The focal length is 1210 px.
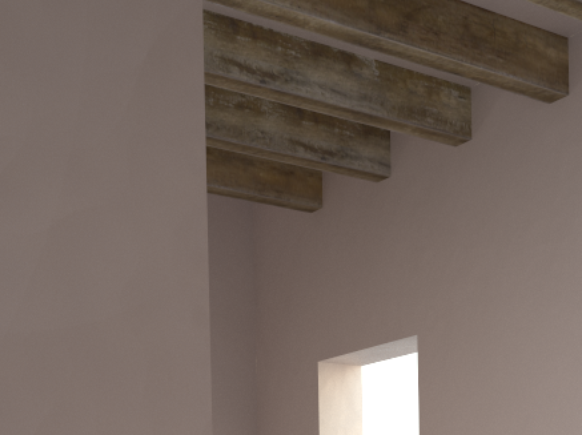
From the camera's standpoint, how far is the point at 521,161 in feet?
14.9

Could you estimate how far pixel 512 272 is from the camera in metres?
4.49

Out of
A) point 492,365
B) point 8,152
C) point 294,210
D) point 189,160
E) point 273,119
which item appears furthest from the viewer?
point 294,210

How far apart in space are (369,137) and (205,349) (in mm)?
4443

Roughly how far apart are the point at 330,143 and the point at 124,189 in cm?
432

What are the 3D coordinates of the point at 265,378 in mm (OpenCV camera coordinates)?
(-137, 754, 5974)

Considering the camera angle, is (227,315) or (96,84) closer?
(96,84)

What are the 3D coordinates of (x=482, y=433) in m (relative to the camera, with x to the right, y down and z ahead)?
(0.70, 0.77, 4.49)

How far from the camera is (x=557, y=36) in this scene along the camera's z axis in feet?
14.4

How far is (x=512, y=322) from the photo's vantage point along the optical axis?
444 cm

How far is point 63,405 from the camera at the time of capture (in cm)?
78

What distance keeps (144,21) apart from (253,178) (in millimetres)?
4677

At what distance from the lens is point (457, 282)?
4762mm

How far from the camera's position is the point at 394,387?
9.18 meters

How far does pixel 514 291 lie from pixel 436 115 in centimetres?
73

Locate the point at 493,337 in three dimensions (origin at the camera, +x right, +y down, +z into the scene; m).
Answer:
(0.74, 0.42, 4.52)

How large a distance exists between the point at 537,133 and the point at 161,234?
3777mm

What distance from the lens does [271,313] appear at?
19.7ft

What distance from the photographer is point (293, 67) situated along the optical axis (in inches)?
176

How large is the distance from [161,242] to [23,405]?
5.8 inches

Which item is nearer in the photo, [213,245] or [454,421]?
[454,421]

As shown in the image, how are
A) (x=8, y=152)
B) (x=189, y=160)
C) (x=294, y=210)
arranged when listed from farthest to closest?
(x=294, y=210)
(x=189, y=160)
(x=8, y=152)
